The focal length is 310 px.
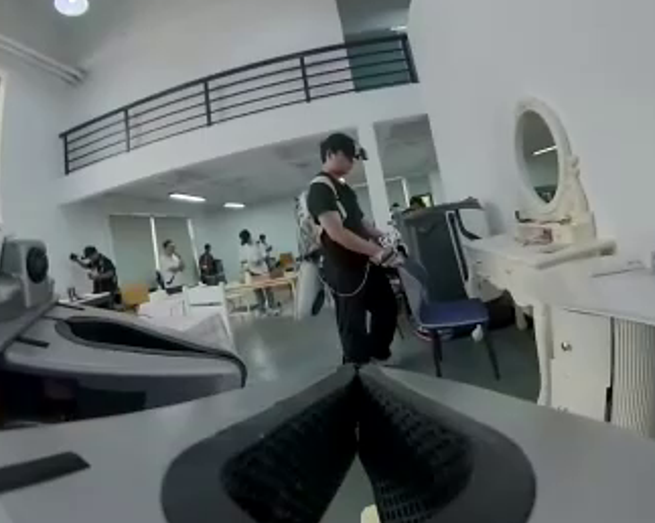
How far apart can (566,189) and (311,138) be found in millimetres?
3314

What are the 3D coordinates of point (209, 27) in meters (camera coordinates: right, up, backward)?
(-1.897, 3.492, -3.756)

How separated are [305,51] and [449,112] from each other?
2363 mm

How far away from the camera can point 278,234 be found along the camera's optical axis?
6.289 m

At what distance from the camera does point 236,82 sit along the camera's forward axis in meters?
3.851

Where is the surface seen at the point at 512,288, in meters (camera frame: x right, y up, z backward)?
(0.924, -0.159, -1.388)

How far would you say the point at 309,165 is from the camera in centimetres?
507.9

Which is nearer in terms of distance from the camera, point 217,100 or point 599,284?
point 599,284

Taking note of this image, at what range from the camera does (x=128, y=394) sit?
11.5cm

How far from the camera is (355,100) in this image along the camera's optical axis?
3674 mm

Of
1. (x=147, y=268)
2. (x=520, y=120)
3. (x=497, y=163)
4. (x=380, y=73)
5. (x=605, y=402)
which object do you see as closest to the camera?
(x=605, y=402)

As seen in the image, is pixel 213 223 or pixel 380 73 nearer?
pixel 380 73

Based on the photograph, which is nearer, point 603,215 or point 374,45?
point 603,215

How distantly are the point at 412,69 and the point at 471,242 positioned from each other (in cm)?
301.2

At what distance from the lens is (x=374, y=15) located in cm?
434.9

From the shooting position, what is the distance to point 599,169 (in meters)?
1.027

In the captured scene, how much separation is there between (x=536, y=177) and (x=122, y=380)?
6.810 ft

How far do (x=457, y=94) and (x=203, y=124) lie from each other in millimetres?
3398

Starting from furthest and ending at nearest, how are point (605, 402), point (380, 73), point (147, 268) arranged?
point (147, 268) → point (380, 73) → point (605, 402)

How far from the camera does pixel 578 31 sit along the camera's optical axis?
0.837 meters

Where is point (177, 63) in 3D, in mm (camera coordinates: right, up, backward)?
(-2369, 2920, -3879)

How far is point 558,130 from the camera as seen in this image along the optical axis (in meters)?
1.207

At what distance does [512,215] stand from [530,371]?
1088 millimetres
